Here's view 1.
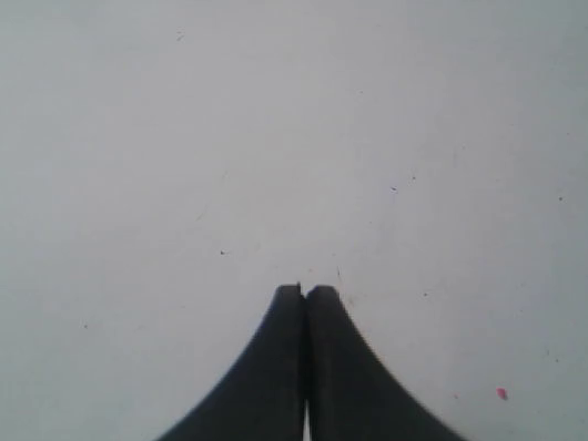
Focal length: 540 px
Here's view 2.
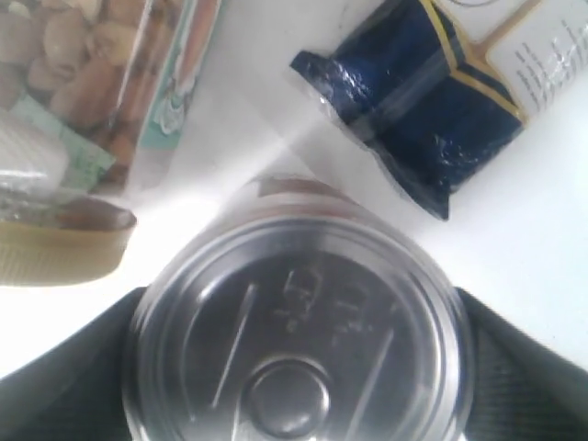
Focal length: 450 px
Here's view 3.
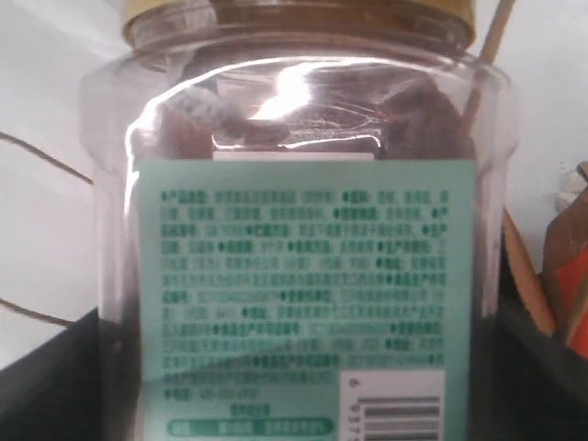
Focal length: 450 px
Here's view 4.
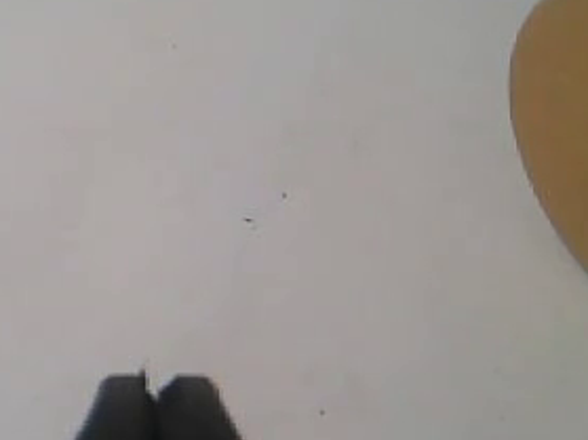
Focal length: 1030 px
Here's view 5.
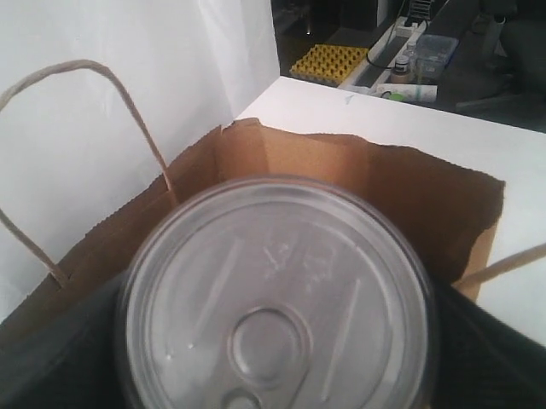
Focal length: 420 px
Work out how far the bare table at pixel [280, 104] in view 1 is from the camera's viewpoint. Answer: Approx. 39.4 cm
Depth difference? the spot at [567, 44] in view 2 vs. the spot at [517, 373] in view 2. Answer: Approx. 11.7 cm
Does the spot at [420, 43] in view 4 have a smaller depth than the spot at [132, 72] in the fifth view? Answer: Yes
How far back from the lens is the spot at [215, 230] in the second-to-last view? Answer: Approx. 31.8 cm
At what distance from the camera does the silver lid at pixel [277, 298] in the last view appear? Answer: Approx. 9.4 cm
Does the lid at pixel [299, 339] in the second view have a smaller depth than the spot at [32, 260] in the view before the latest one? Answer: Yes
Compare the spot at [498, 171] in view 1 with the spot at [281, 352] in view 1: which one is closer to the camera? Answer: The spot at [281, 352] in view 1
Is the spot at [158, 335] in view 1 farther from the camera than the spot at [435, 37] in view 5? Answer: No
